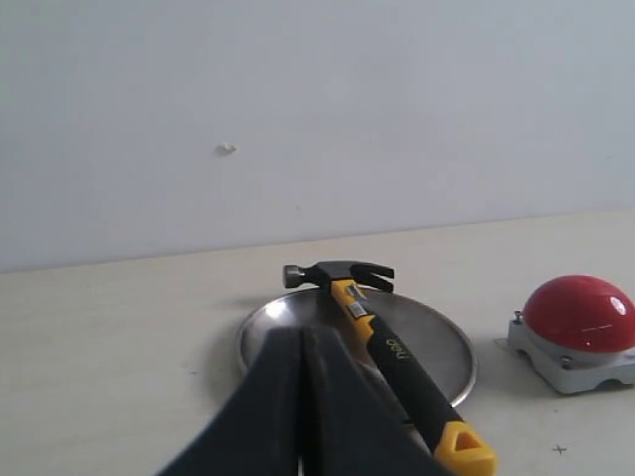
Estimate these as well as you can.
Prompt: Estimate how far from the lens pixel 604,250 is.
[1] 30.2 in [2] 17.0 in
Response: 1

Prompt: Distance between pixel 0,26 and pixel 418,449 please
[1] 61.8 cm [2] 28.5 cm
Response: 1

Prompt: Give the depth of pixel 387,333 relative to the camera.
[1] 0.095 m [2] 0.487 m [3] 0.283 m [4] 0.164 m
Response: 2

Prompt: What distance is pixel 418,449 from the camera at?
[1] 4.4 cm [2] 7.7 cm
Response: 2

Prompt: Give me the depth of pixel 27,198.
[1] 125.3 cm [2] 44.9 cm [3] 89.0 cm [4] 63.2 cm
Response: 4

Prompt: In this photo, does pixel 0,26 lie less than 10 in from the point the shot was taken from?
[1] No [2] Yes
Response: 1

